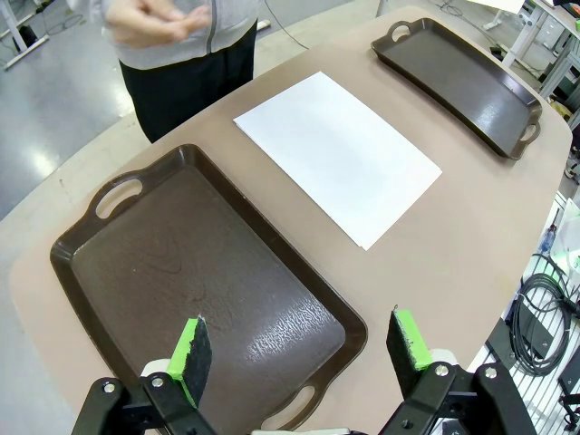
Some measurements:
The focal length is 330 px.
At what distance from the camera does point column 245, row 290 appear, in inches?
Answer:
16.5 in
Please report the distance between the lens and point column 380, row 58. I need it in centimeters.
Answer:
61.8 cm
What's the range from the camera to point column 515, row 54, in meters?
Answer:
1.484 m
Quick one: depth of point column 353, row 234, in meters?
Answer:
0.465 m
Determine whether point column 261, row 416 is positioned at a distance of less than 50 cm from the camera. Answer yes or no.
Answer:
yes
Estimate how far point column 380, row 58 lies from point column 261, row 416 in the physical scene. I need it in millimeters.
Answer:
683 mm
